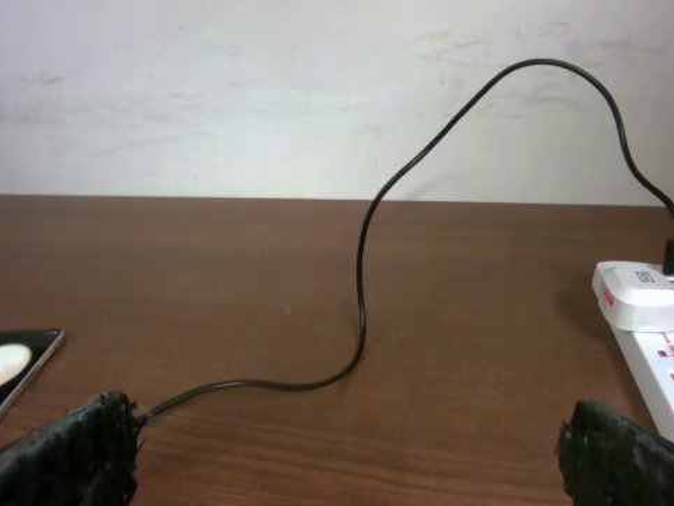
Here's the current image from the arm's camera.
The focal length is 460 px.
| the surface at (548, 256) depth estimate (centimetres) | 47.0 |
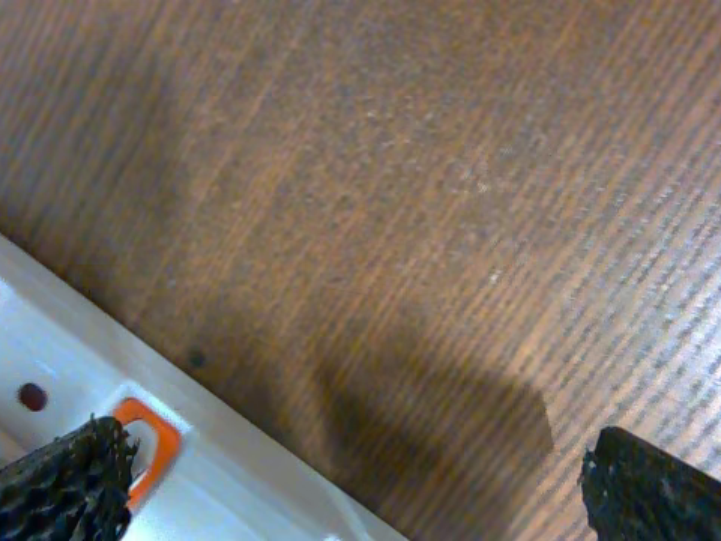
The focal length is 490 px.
| the surface at (458, 215) depth estimate (centimetres) | 11.3 |
